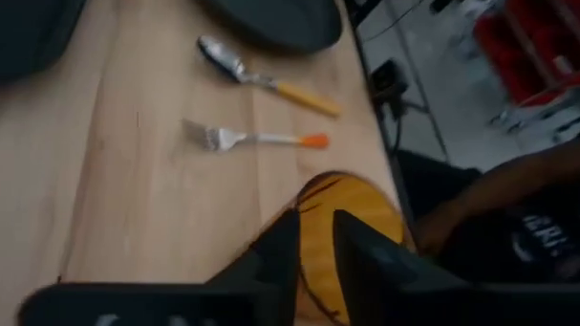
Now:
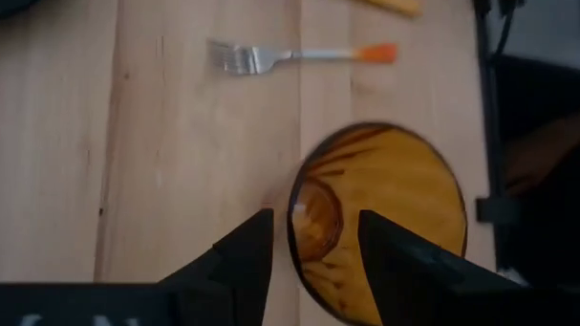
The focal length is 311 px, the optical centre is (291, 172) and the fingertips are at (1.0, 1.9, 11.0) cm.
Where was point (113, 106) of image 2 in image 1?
[84, 173]
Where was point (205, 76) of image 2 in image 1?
[177, 150]
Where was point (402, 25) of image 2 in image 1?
[329, 122]
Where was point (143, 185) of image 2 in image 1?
[110, 249]
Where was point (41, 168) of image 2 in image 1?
[0, 229]
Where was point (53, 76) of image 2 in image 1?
[27, 141]
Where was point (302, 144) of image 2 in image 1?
[262, 213]
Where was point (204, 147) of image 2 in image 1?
[174, 212]
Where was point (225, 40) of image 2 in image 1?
[198, 122]
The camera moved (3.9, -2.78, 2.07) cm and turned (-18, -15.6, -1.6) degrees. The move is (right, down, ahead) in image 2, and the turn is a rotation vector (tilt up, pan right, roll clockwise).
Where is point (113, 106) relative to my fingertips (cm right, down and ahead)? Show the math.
Same point in image 1: (84, 173)
Lens distortion: small
With the camera's turn undone = (84, 173) rotated by (18, 15.6, 1.6) degrees = (185, 74)
Parallax in x = 185 − 113 = 72 px
Pixels from centre = 185 − 291 = -106 px
Depth = (focal length × move right − pixels from centre × move ahead) ÷ parallax = (311 × 3.9 − (-106) × 2.07) ÷ 72 = (1212.9 − (-219.42)) ÷ 72 = 1432.32 ÷ 72 = 19.9 cm
Right of the camera ≈ -11.6 cm
Down from the camera ≈ -4.2 cm
Offset = (right, down, depth) − fingertips = (-11.6, -4.2, 19.9) − (1.0, 1.9, 11.0) = (-12.6, -6.1, 8.9) cm
Would the fingertips close on that exact spot? no
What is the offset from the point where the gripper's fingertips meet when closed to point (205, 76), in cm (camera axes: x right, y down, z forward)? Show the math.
Same point in image 1: (177, 150)
Lens distortion: small
With the camera's turn undone = (177, 150) rotated by (18, 15.6, 1.6) degrees = (264, 48)
Parallax in x = 264 − 205 = 59 px
Pixels from centre = 264 − 291 = -27 px
Depth = (focal length × move right − pixels from centre × move ahead) ÷ parallax = (311 × 3.9 − (-27) × 2.07) ÷ 59 = (1212.9 − (-55.89)) ÷ 59 = 1268.79 ÷ 59 = 21.5 cm
Right of the camera = (x − centre x) × depth ÷ focal length = (205 − 291) × 21.5 ÷ 311 = -5.9 cm
Down from the camera = (y − centre y) × depth ÷ focal length = (76 − 172) × 21.5 ÷ 311 = -6.6 cm
Offset = (right, down, depth) − fingertips = (-5.9, -6.6, 21.5) − (1.0, 1.9, 11.0) = (-6.9, -8.5, 10.5) cm
Would the fingertips close on that exact spot? no
